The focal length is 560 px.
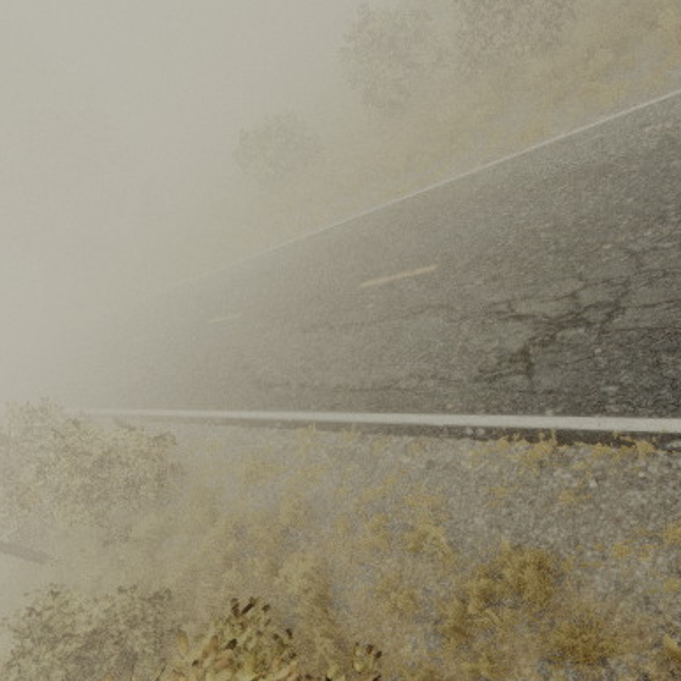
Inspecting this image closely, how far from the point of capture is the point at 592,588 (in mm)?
5533

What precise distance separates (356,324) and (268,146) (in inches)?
590

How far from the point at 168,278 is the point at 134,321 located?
10.6 feet

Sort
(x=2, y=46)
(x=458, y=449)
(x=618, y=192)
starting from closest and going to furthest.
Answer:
(x=458, y=449)
(x=618, y=192)
(x=2, y=46)

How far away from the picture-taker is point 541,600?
5.46 meters

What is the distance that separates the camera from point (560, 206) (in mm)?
10291

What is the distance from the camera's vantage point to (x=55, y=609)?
8.07 meters

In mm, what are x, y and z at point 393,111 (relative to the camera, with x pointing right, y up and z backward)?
(1911, 8462, -22379)

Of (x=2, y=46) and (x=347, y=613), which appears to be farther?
(x=2, y=46)

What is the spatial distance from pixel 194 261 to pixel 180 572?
65.9 ft

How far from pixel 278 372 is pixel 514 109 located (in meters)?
9.17

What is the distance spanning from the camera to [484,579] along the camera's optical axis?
19.6 feet

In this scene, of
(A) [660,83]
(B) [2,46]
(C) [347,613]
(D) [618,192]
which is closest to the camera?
(C) [347,613]

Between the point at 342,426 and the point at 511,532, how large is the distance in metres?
4.08

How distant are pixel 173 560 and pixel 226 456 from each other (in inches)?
97.0

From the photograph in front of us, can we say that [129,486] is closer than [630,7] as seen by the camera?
Yes

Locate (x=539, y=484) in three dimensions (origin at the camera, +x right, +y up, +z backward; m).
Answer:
(2.39, -1.78, -6.78)

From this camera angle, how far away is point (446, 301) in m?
10.5

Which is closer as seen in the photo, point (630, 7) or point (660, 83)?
point (660, 83)

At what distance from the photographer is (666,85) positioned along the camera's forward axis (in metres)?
11.5

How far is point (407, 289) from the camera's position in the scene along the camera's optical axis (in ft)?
38.3
